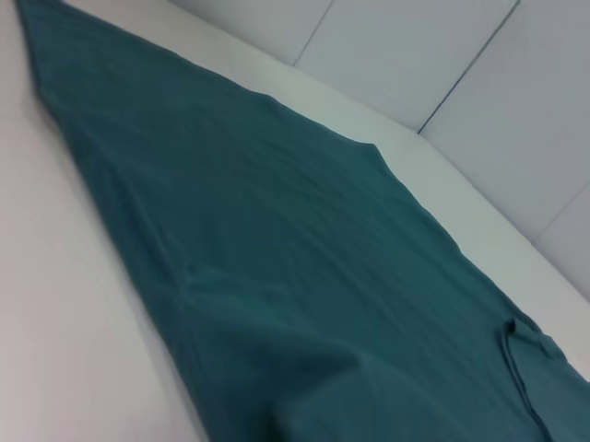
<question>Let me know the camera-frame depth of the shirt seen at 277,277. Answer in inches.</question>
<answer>15.6 inches.</answer>
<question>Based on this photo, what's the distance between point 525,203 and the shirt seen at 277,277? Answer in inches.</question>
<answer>32.4 inches.</answer>
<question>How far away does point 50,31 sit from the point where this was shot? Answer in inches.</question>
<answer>20.2 inches.</answer>
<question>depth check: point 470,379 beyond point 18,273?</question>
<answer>Yep.</answer>
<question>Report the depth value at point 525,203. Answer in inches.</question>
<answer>42.4 inches.</answer>
